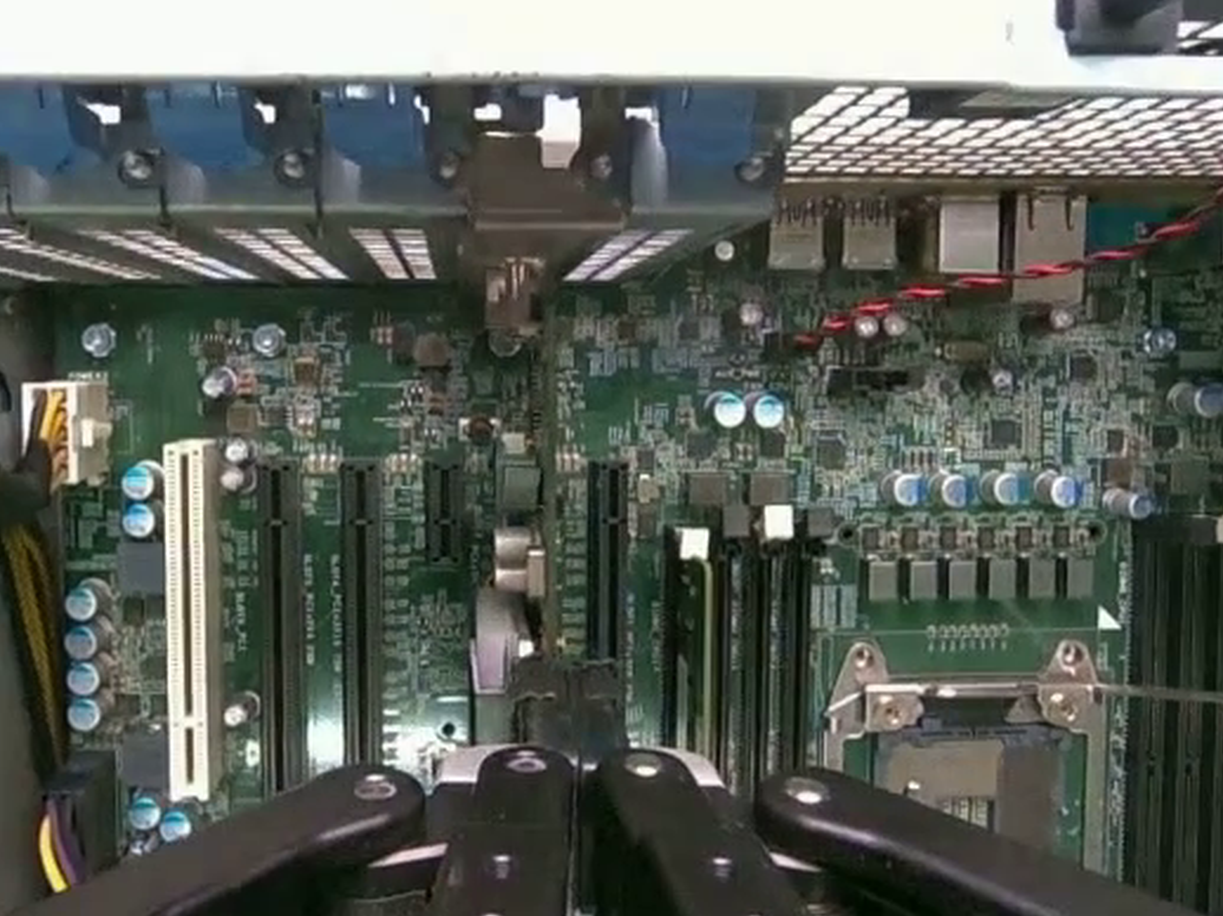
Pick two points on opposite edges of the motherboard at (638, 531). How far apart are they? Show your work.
True size ≈ 27.5 cm
Edges: (63, 519), (1134, 542)
Size in the image = √((1134 - 63)² + (542 - 519)²) = 1071 px
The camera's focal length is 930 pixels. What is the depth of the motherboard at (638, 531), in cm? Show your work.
Depth = focal length · true size / size in the image = 930 · 27.5 / 1071 = 23.9 cm
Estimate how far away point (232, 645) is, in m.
0.231
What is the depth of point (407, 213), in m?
0.125
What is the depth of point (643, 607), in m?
0.235
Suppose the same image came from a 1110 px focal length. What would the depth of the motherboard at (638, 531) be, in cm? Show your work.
Depth = focal length · true size / size in the image = 1110 · 27.5 / 1071 = 28.5 cm
